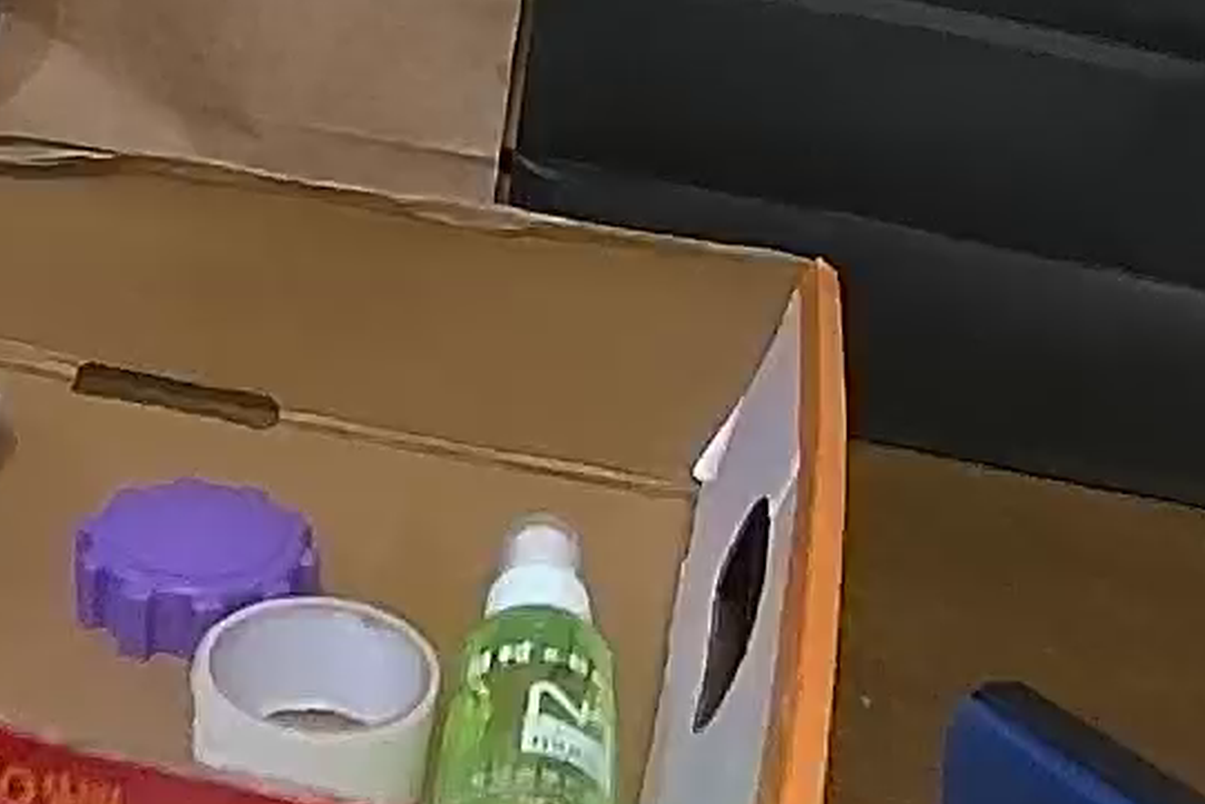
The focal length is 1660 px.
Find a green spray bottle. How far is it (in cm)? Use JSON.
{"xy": [522, 760], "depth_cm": 27.1}
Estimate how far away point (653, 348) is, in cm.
41.3
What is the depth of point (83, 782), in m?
0.212
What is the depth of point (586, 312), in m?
0.415
